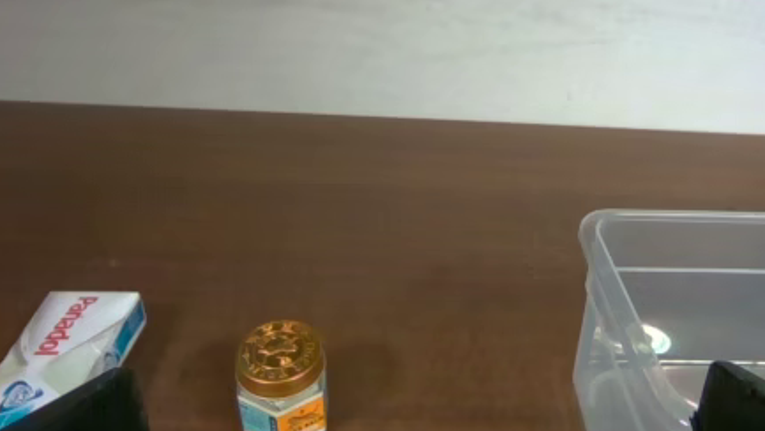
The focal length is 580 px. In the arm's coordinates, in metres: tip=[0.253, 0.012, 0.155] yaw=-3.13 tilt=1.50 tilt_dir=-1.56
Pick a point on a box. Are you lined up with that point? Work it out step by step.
Box: pixel (46, 370)
Going straight down, the gripper lands: below the picture
Error right in the picture ≈ -0.174 m
Error up in the picture ≈ 0.123 m
Picture right, in the arm's axes = (cos(yaw), sin(yaw)) = (cos(-3.13), sin(-3.13)) = (-1.000, -0.012)
Picture up, in the arm's axes = (-sin(yaw), cos(yaw)) = (0.012, -1.000)
Move = error right * picture right + error up * picture up = -0.174 * (-1.000, -0.012) + 0.123 * (0.012, -1.000) = (0.175, -0.121) m
Target = tip + move = (0.253, 0.012) + (0.175, -0.121) = (0.428, -0.109) m
Length of the move = sqrt(0.175^2 + (-0.121)^2) = 0.213 m
Lined up (within 0.02 m)? 0.213 >= 0.02, so no
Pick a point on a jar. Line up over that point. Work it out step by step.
Jar: pixel (281, 387)
Going straight down, the gripper lands: below the picture
Error right in the picture ≈ -0.059 m
Error up in the picture ≈ 0.109 m
Picture right, in the arm's axes = (cos(yaw), sin(yaw)) = (cos(-3.13), sin(-3.13)) = (-1.000, -0.012)
Picture up, in the arm's axes = (-sin(yaw), cos(yaw)) = (0.012, -1.000)
Move = error right * picture right + error up * picture up = -0.059 * (-1.000, -0.012) + 0.109 * (0.012, -1.000) = (0.060, -0.108) m
Target = tip + move = (0.253, 0.012) + (0.060, -0.108) = (0.313, -0.096) m
Length of the move = sqrt(0.060^2 + (-0.108)^2) = 0.124 m
Already lined up (within 0.02 m)? 0.124 >= 0.02, so no
